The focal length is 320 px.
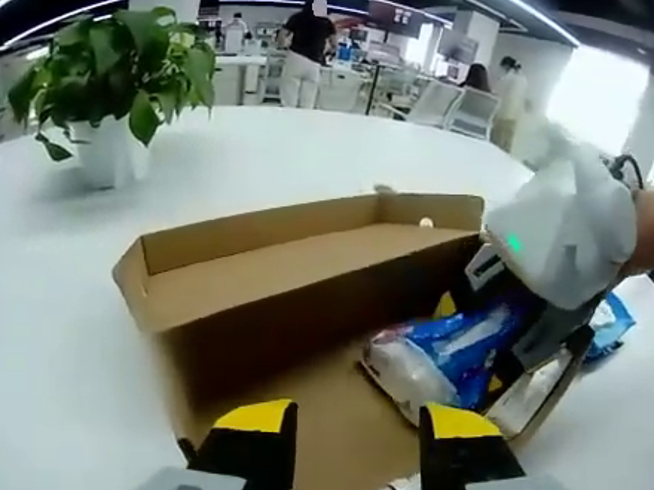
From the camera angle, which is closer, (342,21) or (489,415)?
(489,415)

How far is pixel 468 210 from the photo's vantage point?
0.30 meters

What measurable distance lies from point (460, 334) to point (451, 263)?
0.272 feet

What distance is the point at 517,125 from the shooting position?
2755 mm

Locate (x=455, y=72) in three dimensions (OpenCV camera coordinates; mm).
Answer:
(1382, -1971, 2909)

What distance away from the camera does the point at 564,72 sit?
312.4 cm

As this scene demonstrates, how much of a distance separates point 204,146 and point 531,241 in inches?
24.54

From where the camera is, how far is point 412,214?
0.36 meters

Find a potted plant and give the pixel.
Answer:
[113,76]

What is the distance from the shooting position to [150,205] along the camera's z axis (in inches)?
15.85

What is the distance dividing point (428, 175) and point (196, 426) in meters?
0.60

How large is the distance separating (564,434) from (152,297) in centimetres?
37.4

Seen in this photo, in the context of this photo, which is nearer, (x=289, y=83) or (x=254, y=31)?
(x=289, y=83)

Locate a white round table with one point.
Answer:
(3,319)

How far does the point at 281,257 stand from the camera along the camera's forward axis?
26.9 centimetres

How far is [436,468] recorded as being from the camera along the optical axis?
63 millimetres

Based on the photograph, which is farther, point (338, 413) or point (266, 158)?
point (266, 158)

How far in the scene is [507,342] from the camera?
193mm

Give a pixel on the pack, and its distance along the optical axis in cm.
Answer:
[422, 358], 20.1 cm

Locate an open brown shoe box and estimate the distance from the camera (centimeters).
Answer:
[259,278], 21.6 centimeters

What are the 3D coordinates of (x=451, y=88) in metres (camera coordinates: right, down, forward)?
(0.879, -1.168, 1.963)
